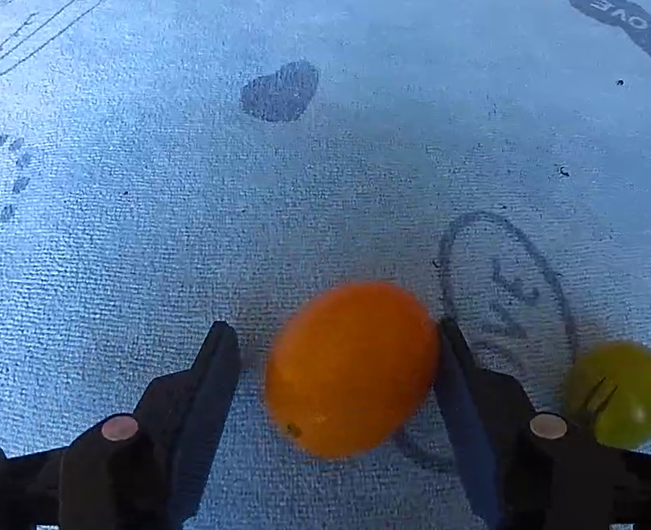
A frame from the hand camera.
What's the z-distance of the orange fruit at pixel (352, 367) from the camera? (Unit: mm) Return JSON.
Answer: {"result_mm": 100}
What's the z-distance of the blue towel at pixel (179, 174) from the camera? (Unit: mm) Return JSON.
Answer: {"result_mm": 165}
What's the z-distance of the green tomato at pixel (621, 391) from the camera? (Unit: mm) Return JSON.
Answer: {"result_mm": 101}
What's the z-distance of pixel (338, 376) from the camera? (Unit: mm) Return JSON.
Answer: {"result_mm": 100}
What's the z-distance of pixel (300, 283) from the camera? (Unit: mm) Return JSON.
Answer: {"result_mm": 144}
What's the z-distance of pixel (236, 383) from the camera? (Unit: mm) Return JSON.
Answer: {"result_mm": 119}
